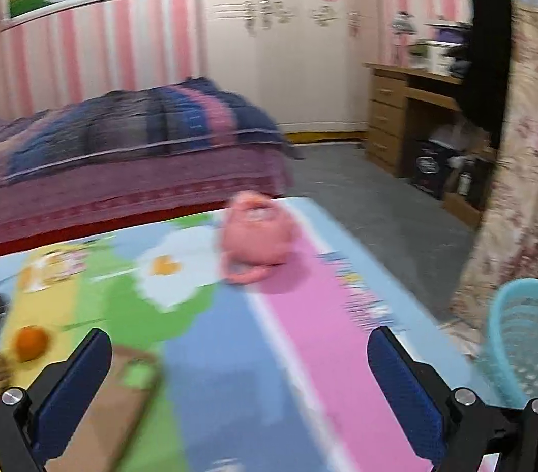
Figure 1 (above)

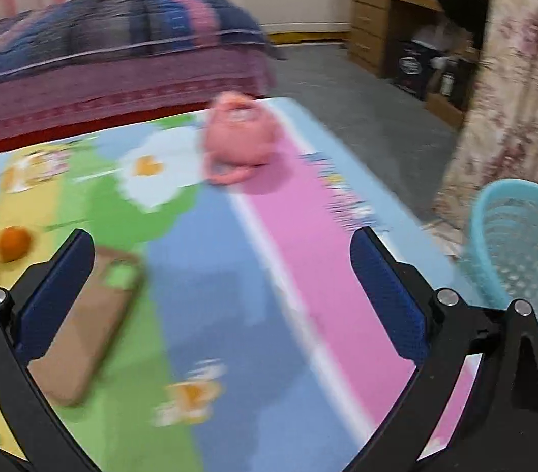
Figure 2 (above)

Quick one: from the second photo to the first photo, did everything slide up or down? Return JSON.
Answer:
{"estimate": "down"}
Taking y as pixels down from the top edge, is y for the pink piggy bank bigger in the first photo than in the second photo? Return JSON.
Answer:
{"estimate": "yes"}
